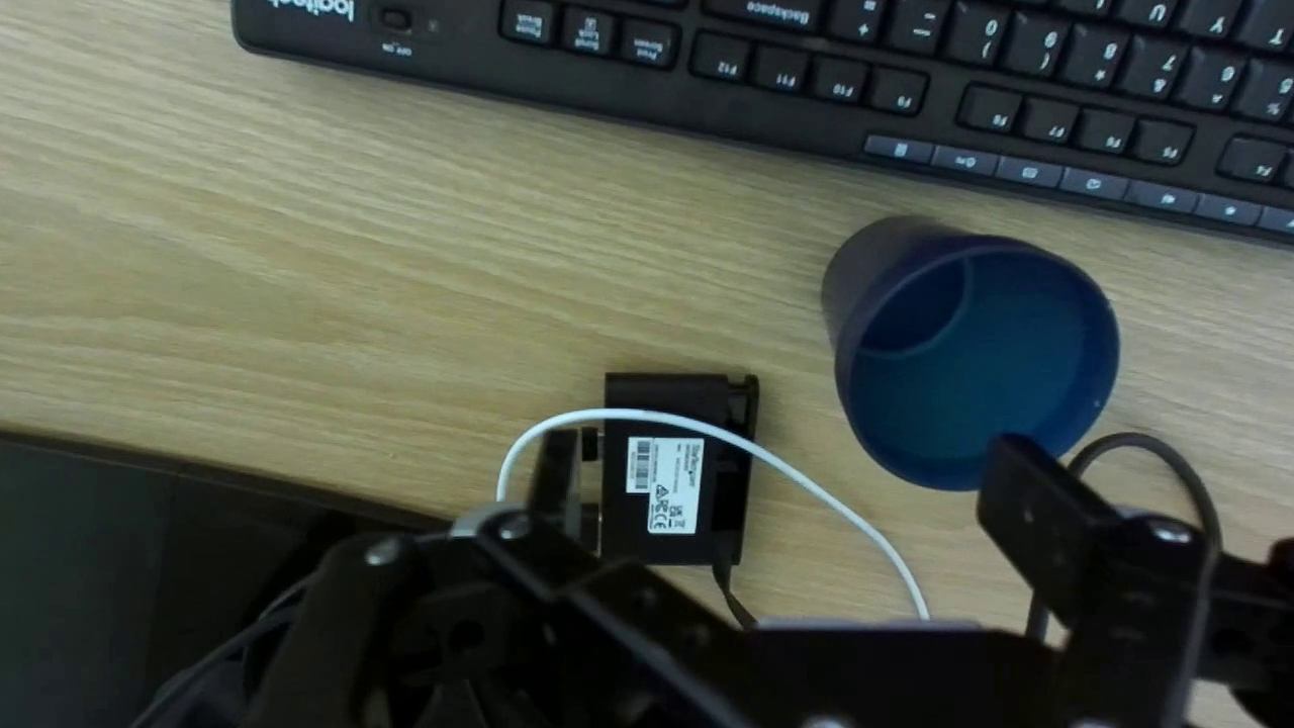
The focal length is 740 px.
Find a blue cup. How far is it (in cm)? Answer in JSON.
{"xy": [973, 327], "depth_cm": 27.5}
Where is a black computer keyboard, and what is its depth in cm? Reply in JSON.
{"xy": [1103, 104], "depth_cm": 23.9}
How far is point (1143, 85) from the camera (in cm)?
23.4
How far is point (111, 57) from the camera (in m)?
0.258
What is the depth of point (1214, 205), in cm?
25.0
